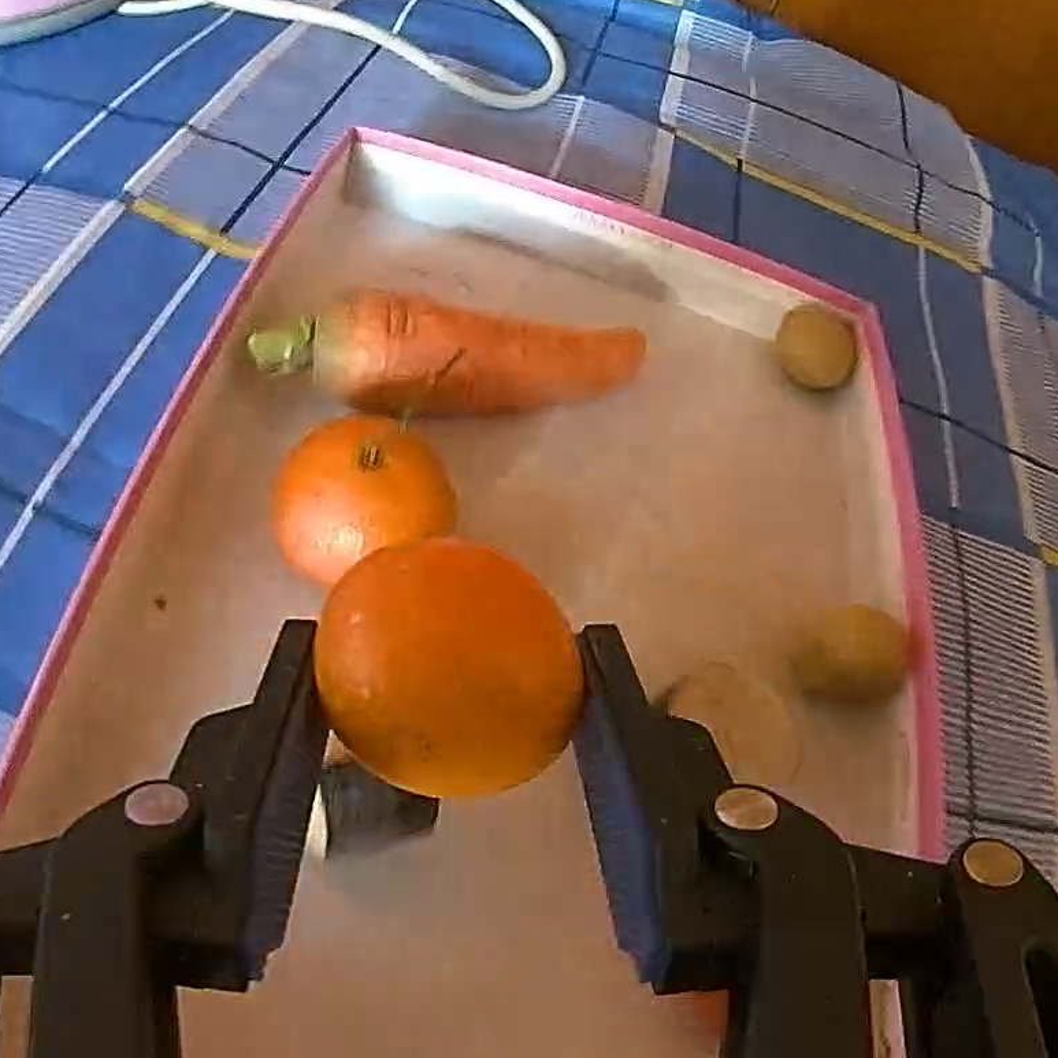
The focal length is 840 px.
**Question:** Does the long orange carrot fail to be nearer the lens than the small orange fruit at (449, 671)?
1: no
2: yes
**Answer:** 2

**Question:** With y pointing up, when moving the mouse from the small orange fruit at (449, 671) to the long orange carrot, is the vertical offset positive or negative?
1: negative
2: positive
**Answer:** 2

